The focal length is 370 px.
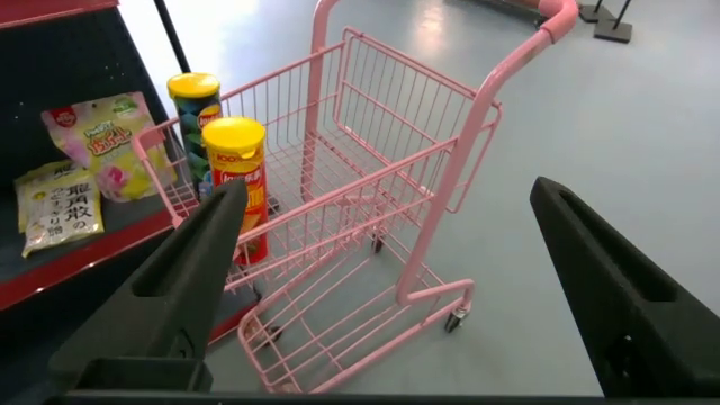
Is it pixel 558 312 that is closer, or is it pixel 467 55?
pixel 558 312

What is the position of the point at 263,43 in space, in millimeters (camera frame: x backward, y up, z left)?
(-2456, 1065, 625)

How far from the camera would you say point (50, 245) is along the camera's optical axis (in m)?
0.687

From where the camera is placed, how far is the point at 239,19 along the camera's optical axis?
2.662m

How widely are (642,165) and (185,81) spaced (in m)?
1.960

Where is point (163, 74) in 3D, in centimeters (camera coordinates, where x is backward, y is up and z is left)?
(-205.6, 71.7, 108.1)

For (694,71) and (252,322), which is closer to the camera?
(252,322)

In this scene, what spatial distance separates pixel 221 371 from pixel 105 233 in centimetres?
50.6

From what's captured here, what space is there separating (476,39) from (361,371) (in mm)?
2415

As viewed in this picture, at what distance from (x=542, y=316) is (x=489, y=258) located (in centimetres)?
24.9

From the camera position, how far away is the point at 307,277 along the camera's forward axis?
3.875 ft

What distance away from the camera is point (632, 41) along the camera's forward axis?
271.3cm

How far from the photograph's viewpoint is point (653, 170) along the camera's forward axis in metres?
1.686

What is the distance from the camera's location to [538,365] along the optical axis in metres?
1.068

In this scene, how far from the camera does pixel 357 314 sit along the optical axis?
1118 mm

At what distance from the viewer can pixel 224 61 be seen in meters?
2.315

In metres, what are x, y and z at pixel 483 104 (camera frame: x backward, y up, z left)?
(-0.487, 0.131, -0.165)

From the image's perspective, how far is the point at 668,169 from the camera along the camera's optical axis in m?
1.693

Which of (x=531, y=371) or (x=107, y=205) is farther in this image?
(x=531, y=371)

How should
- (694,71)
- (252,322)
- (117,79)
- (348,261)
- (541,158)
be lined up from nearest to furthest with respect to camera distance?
(117,79)
(252,322)
(348,261)
(541,158)
(694,71)

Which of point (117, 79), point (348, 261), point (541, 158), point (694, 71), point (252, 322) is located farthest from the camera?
point (694, 71)

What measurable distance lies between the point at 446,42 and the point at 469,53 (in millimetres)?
200

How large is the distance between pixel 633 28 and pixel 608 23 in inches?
11.69
